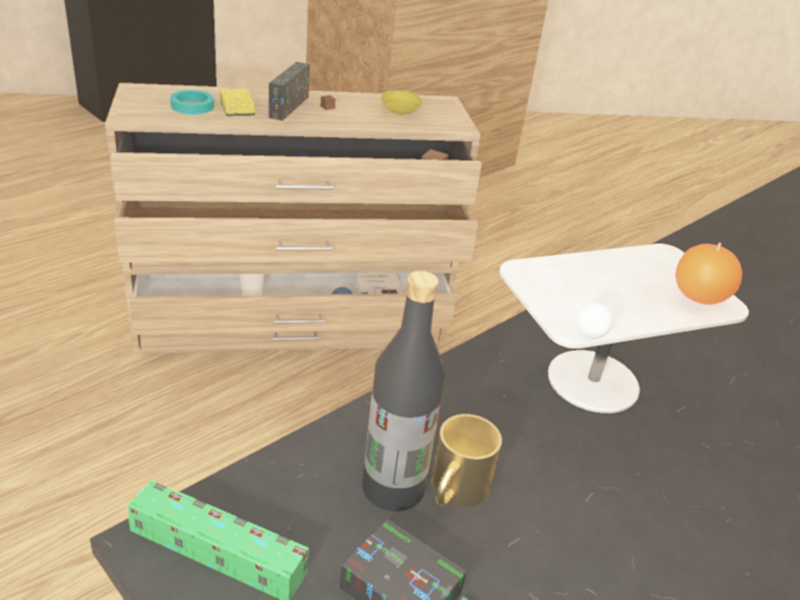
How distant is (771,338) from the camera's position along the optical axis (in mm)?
1281

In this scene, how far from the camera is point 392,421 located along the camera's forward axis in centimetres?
82.9

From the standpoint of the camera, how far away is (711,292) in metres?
0.99

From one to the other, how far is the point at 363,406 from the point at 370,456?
17.0cm

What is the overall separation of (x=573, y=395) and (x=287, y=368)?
1.23 m

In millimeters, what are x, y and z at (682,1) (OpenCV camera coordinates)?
(1403, -1482, 3855)

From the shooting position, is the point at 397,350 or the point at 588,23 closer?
the point at 397,350

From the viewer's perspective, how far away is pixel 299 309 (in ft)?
6.73

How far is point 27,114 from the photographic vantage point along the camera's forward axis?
3.40 metres

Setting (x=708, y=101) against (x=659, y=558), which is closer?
(x=659, y=558)

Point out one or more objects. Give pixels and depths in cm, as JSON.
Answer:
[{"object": "box", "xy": [219, 540], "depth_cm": 79.9}]

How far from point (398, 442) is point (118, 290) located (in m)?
1.81

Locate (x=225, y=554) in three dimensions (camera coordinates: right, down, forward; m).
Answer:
(-0.179, 0.261, 0.797)

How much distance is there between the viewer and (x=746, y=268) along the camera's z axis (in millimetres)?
1465

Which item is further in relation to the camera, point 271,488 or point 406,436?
point 271,488

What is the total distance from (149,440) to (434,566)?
1.30 metres

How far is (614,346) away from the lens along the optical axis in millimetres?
1219

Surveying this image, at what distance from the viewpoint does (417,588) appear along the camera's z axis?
2.561 feet
